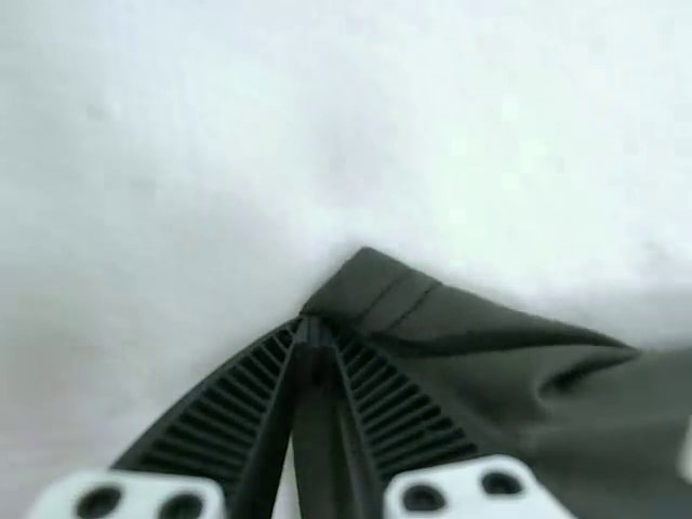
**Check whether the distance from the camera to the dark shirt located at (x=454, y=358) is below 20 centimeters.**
Yes.

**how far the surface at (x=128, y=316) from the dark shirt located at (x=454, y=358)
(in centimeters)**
About 8.9 centimeters.

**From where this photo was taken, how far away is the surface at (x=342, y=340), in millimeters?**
About 118 millimeters.

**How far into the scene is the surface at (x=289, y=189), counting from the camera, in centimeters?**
About 12.4 centimeters.

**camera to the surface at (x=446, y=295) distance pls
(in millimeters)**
About 124 millimeters.

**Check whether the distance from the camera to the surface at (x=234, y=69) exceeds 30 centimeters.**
No.

